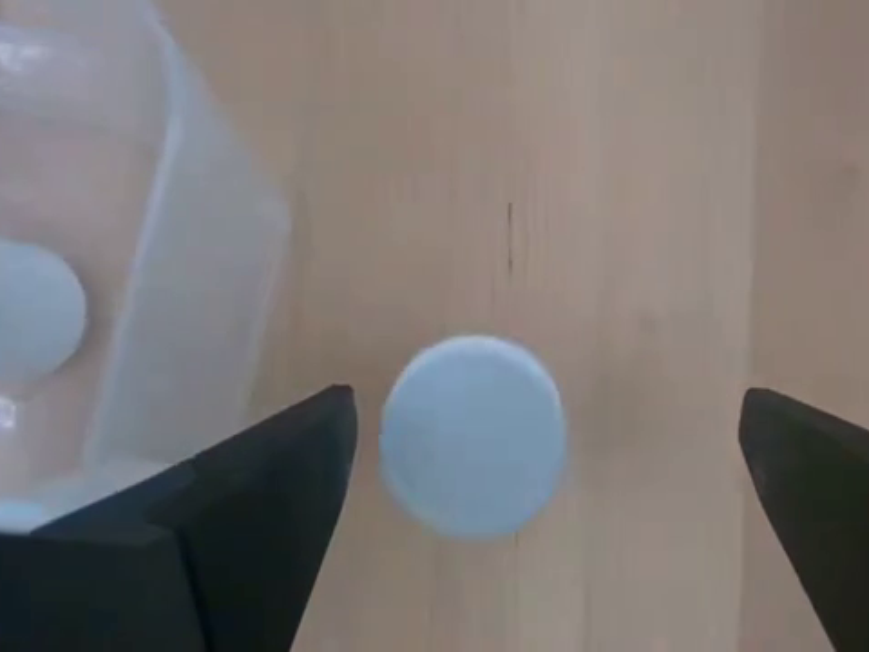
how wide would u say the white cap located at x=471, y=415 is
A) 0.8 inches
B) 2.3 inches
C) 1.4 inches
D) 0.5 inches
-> C)
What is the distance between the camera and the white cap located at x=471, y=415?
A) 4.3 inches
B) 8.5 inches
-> A)
